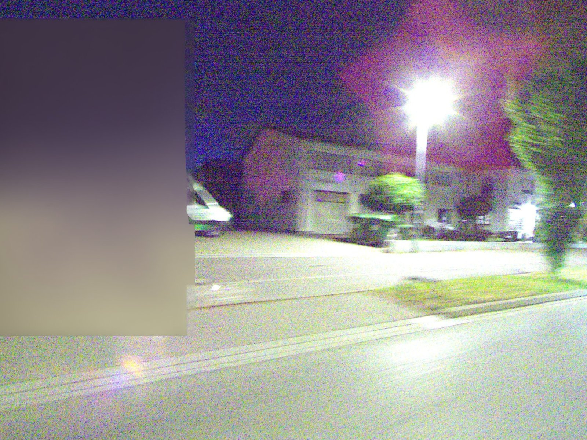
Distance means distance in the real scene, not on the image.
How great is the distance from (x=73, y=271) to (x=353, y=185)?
2087 cm

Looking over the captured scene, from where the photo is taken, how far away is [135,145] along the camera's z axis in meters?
47.3

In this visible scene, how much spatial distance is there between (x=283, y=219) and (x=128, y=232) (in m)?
12.3

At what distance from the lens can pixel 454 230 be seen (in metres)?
31.7

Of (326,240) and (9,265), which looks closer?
(9,265)

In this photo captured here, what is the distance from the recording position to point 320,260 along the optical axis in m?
10.9

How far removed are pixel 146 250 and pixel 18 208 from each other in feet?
10.5

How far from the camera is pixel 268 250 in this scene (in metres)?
12.3

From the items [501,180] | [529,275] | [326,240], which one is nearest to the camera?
[529,275]

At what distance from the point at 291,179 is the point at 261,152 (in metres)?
5.68

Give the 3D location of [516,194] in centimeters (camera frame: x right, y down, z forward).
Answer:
(1836, -201, 2993)

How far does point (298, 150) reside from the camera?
23960 millimetres

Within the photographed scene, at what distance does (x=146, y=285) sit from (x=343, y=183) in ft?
66.2

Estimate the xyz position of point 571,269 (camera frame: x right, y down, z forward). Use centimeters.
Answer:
(817, 139, 1069)

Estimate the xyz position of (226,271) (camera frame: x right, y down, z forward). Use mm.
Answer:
(-1543, 1159, 8351)

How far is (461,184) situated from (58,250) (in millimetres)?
30986

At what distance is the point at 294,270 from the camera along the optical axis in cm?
907

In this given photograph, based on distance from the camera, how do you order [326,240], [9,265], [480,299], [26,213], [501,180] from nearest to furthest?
[480,299]
[9,265]
[26,213]
[326,240]
[501,180]

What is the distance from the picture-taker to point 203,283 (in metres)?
7.12

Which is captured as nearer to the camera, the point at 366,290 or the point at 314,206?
the point at 366,290

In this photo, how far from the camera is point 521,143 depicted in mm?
9912

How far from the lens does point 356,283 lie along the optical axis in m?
7.83

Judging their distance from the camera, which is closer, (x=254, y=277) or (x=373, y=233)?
(x=254, y=277)
